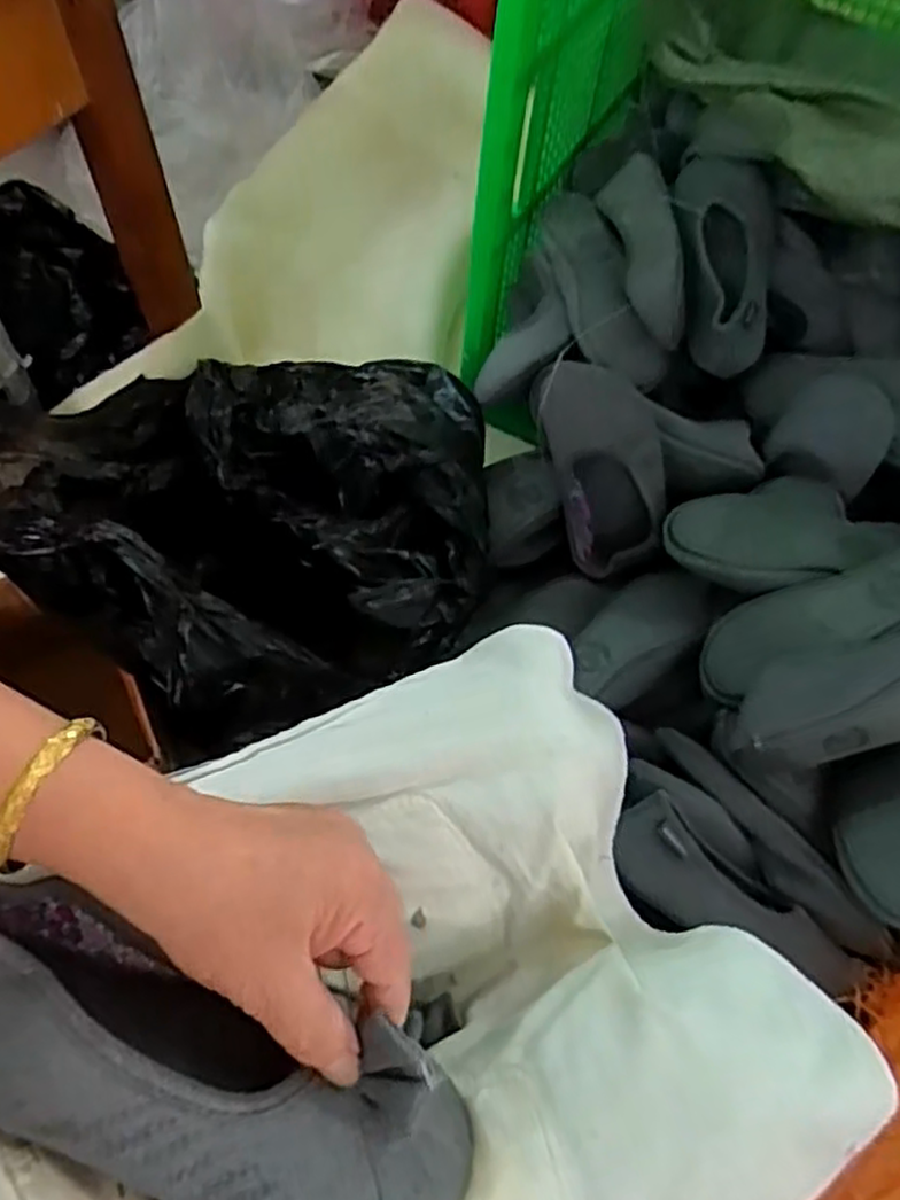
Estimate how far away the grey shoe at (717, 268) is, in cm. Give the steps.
Opposite edges: (712, 156), (734, 378)
Physical span parallel to the image plane ≈ 21.6 cm
Span in the image = sqrt((734 - 712)^2 + (378 - 156)^2) = 223 px
Focal length ≈ 840 px
Distance from the camera = focal length * physical span / span in the image = 840 * 21.6 / 223 = 81.4 cm
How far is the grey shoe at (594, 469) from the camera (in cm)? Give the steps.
Opposite edges: (560, 359), (616, 574)
Physical span parallel to the image plane ≈ 21.0 cm
Span in the image = sqrt((616 - 560)^2 + (574 - 359)^2) = 222 px
Distance from the camera = focal length * physical span / span in the image = 840 * 21.0 / 222 = 79.5 cm
